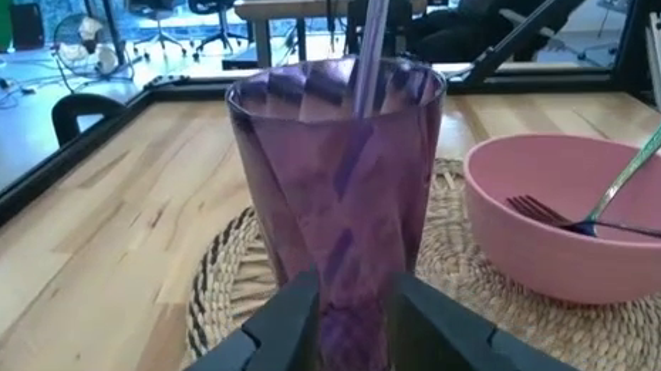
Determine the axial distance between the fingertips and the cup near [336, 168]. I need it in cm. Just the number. 7.0
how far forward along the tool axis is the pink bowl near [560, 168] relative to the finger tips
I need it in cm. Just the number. 25.3
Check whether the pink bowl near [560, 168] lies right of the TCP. yes
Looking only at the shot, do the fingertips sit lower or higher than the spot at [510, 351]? higher
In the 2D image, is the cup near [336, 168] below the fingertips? no
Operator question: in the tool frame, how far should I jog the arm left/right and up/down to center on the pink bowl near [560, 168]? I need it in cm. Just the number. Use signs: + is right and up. (18.3, -3.4)
